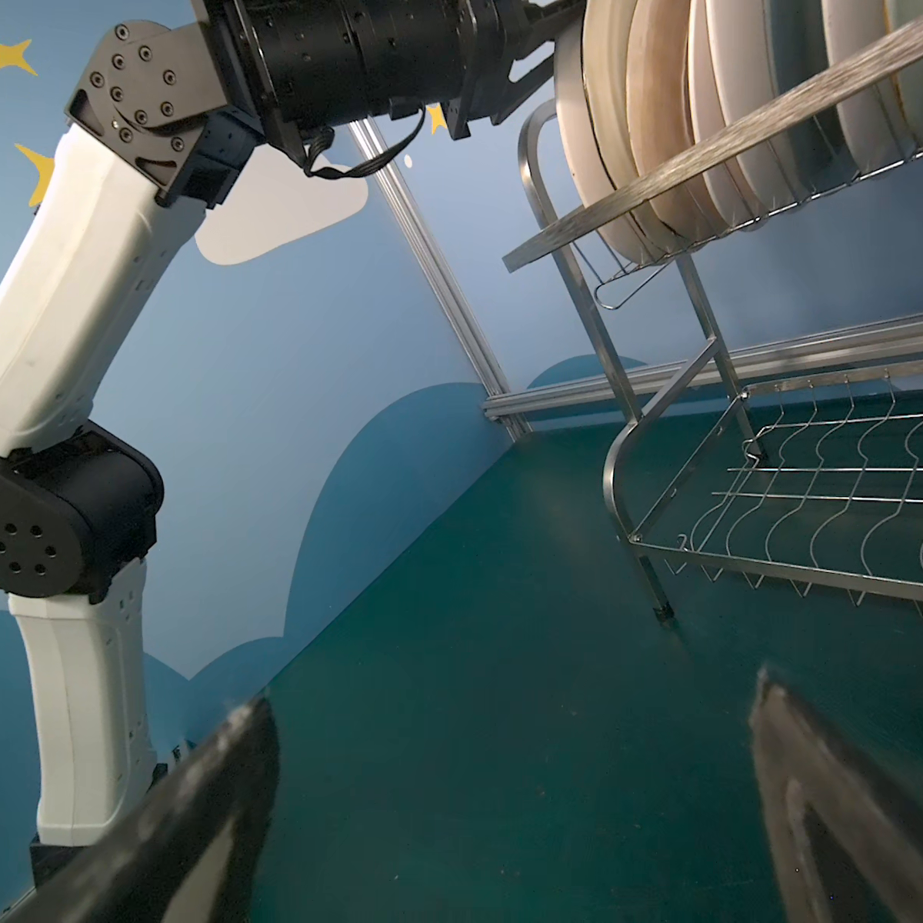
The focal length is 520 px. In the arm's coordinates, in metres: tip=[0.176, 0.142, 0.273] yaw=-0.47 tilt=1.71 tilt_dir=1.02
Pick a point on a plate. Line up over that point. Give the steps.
Plate: pixel (659, 123)
Where the gripper would land: below the picture
Gap right in the picture ≈ 0.146 m
Gap up in the picture ≈ 0.248 m
Picture right, in the arm's axes = (cos(yaw), sin(yaw)) = (cos(-0.47), sin(-0.47)) = (0.892, -0.453)
Picture up, in the arm's axes = (-sin(yaw), cos(yaw)) = (0.453, 0.892)
Move = gap right × picture right + gap up × picture up = 0.146 × (0.892, -0.453) + 0.248 × (0.453, 0.892) = (0.243, 0.155) m
Target = tip + move = (0.176, 0.142) + (0.243, 0.155) = (0.419, 0.297) m
Length of the move = √(0.243² + 0.155²) = 0.288 m
Lined up already (within 0.02 m)? 0.288 ≥ 0.02, so no
